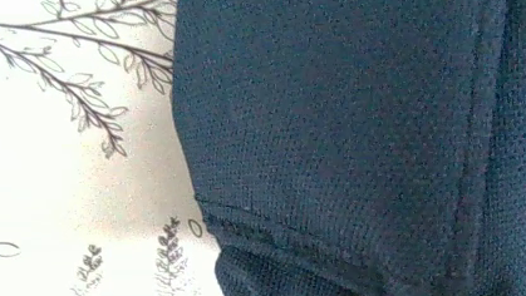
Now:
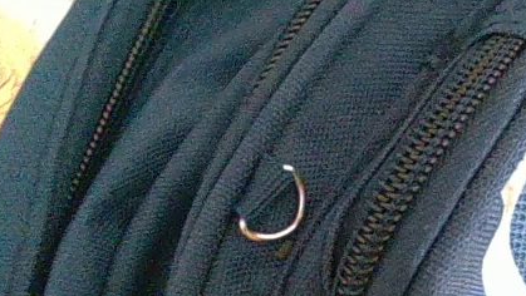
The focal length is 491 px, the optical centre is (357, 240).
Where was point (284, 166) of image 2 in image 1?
out of view
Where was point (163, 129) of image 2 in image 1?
out of view
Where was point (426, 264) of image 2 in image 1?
moved
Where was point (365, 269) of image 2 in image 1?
moved
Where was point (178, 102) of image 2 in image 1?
out of view
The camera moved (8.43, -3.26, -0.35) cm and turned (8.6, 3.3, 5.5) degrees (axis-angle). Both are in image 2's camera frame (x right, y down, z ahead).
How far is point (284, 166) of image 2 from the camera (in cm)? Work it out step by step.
Match in image 1: out of view, so can't triangulate
Depth ≈ 8.2 cm
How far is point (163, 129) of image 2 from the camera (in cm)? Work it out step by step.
Match in image 1: out of view, so can't triangulate
Depth ≈ 9.5 cm
